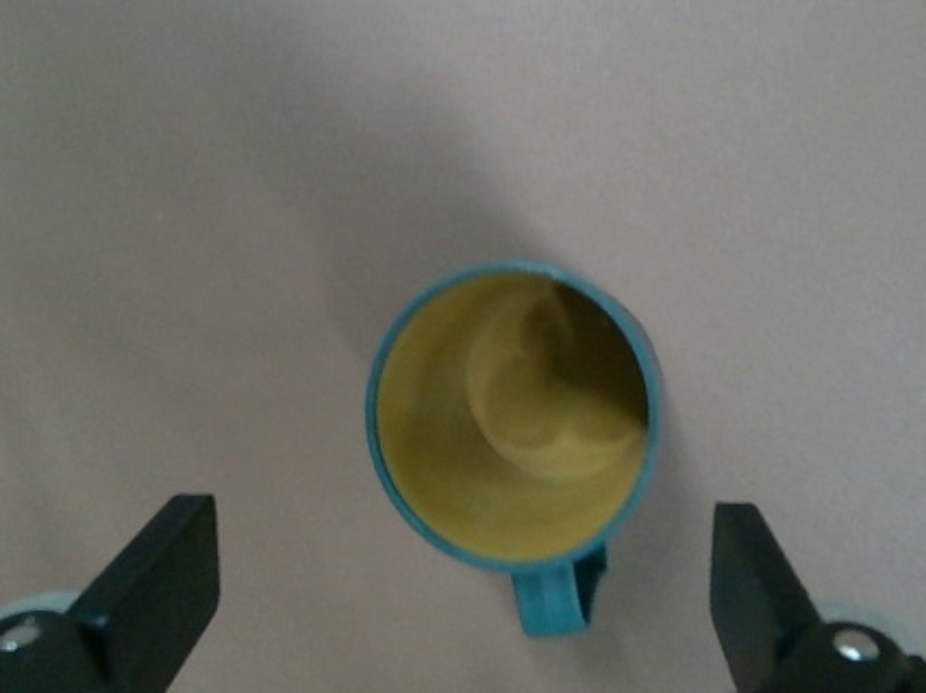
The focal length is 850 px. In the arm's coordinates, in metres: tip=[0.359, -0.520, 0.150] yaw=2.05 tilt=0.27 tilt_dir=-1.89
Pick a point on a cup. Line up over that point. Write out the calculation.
Cup: at (516, 381)
Going straight down, the gripper lands at: (573, 436)
Gap right in the picture ≈ -0.021 m
Gap up in the picture ≈ 0.020 m
Picture right, in the arm's axes = (cos(yaw), sin(yaw)) = (cos(2.05), sin(2.05)) = (-0.461, 0.887)
Picture up, in the arm's axes = (-sin(yaw), cos(yaw)) = (-0.887, -0.461)
Move = gap right × picture right + gap up × picture up = -0.021 × (-0.461, 0.887) + 0.020 × (-0.887, -0.461) = (-0.008, -0.028) m
Goal = tip + move = (0.359, -0.520) + (-0.008, -0.028) = (0.351, -0.548) m
Distance to move = √((-0.008)² + (-0.028)²) = 0.029 m
Lined up to begin with (within 0.02 m)? 0.029 ≥ 0.02, so no
